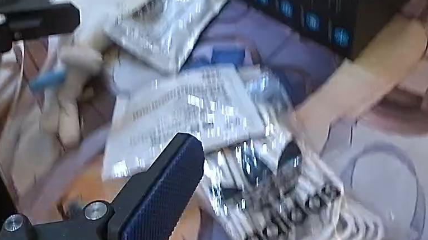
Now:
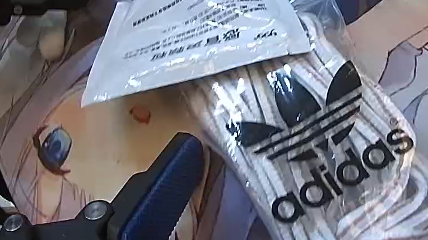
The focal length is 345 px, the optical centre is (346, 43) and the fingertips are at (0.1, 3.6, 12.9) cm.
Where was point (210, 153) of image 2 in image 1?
[200, 210]
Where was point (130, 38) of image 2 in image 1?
[131, 126]
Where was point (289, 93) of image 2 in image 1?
[251, 163]
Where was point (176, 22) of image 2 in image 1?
[166, 113]
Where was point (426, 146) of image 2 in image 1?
[362, 195]
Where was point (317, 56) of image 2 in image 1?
[270, 137]
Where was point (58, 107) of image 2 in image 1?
[77, 182]
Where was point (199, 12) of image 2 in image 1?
[182, 104]
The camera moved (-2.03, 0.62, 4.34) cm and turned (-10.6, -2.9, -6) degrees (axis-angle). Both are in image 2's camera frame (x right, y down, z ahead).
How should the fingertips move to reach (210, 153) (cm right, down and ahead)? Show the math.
Match in image 1: (200, 210)
Lens distortion: too large to triangulate
Depth by eye: about 11.5 cm
Right of the camera: about -5.0 cm
Down from the camera: about 4.1 cm
From the fingertips = (right, down, depth) - fingertips = (-5.0, 4.1, 11.5) - (0.1, 3.6, 12.9) = (-5.1, 0.5, -1.4) cm
Would closing now pinch that exact spot? no
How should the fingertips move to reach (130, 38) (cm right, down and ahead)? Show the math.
Match in image 1: (131, 126)
Lens distortion: too large to triangulate
Depth by eye: about 12.2 cm
Right of the camera: about -8.9 cm
Down from the camera: about -0.2 cm
From the fingertips = (right, down, depth) - fingertips = (-8.9, -0.2, 12.2) - (0.1, 3.6, 12.9) = (-9.0, -3.8, -0.7) cm
Would closing now pinch that exact spot? no
